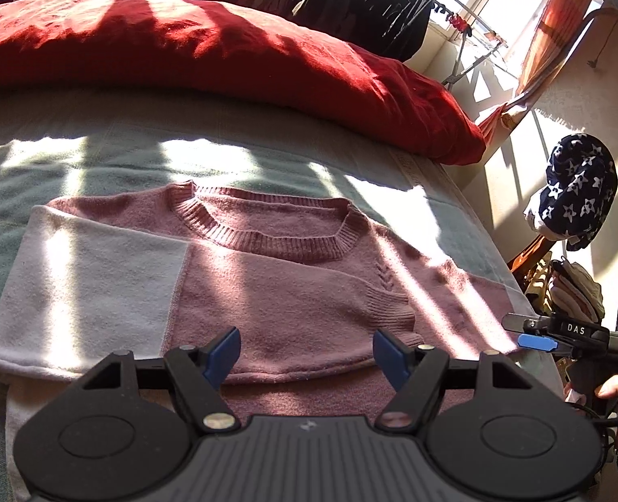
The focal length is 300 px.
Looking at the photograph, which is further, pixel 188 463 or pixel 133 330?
pixel 133 330

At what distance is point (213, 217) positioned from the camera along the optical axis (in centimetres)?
28.1

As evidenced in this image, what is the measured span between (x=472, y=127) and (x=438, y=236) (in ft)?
1.558

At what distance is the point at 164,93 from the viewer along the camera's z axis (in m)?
0.415

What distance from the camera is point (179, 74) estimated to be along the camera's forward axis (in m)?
0.395

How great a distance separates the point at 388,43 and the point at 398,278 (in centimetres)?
151.7

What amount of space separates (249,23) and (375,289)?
56.1cm

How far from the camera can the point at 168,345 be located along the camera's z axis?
18.0 centimetres

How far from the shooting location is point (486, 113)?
1.593m

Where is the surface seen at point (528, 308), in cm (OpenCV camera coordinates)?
(43.6, 11.1, 47.4)

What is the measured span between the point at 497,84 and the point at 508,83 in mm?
97

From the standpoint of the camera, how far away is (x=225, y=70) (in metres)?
0.419

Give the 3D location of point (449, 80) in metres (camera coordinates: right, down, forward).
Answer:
(1.083, -1.324, 1.873)

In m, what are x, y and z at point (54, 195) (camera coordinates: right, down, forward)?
(-0.259, -0.060, 0.220)

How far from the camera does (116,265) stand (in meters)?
0.202

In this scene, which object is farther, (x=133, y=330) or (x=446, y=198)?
(x=446, y=198)

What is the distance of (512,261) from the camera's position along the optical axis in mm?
1036

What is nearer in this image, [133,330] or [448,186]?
[133,330]

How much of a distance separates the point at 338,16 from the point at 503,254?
1.461m

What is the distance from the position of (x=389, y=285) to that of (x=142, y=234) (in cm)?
25.4

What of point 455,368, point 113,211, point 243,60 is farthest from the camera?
point 243,60

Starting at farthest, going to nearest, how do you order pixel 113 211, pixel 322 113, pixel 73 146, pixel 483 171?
1. pixel 483 171
2. pixel 322 113
3. pixel 73 146
4. pixel 113 211

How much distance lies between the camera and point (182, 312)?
0.666ft
